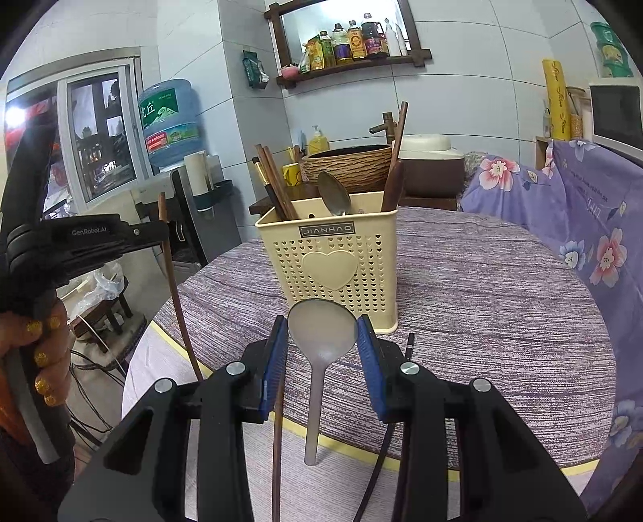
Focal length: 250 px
Camera-wise, the grey spoon at (322, 333) or the holder at (327, 257), which is closer?
Answer: The grey spoon, I think.
What's the straight distance from pixel (295, 63) over to the holder at (327, 257)?
Answer: They're about 127.2 cm apart.
Tell me the distance from the viewpoint to pixel (472, 366).
Answer: It's about 21.0 cm away.
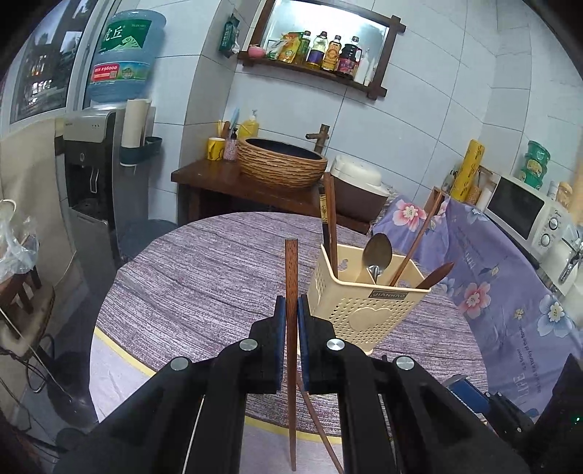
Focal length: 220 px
Camera-wise, the brown chopstick at (290, 277) or pixel (442, 309), which is closer?
Answer: The brown chopstick at (290, 277), I think.
What's the straight distance from the brown chopstick at (290, 277) over to pixel (442, 309)?
Answer: They're about 52.9 cm apart.
Tell me the distance from the viewpoint to pixel (106, 262).
Answer: It's about 71.9 cm away.
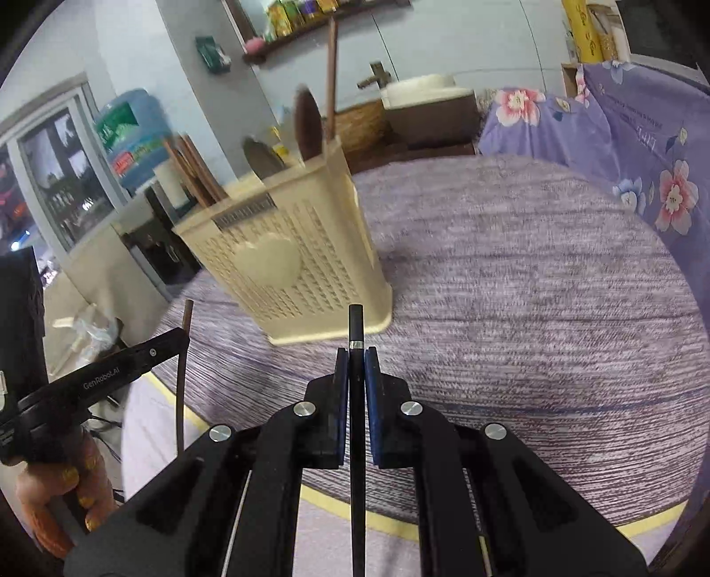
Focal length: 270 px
Camera-wise, the wooden scoop at (309, 124) or the cream perforated utensil holder at (293, 271), which is closer?
Answer: The wooden scoop, I think.
What's the straight distance from the wooden scoop at (309, 124) over to the black chopstick at (356, 324)?
Answer: They're about 11.0 cm apart.
Tell me the distance from the viewpoint to the black chopstick at (356, 324).
Answer: It's about 13.4 cm away.
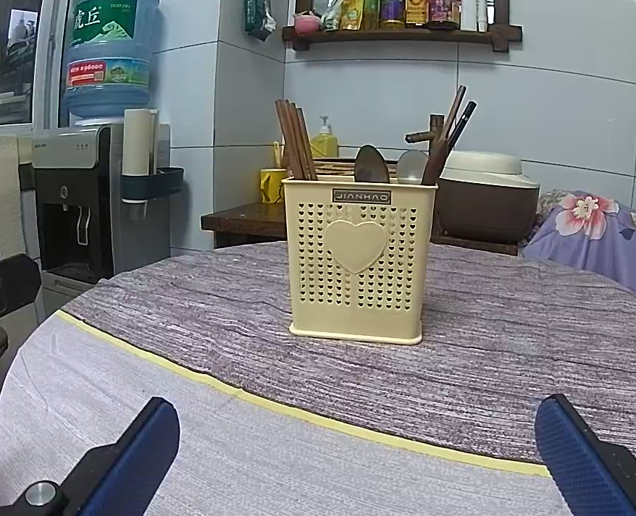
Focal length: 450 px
Camera-wise, pixel (595, 8) or pixel (329, 495), which is closer?
Answer: Pixel (329, 495), I think.
What's the straight distance from pixel (413, 177) over to pixel (595, 8)?
Answer: They're about 118.3 cm apart.
Tell me the distance from the viewpoint to pixel (413, 177).
Answer: It's about 43.6 cm away.
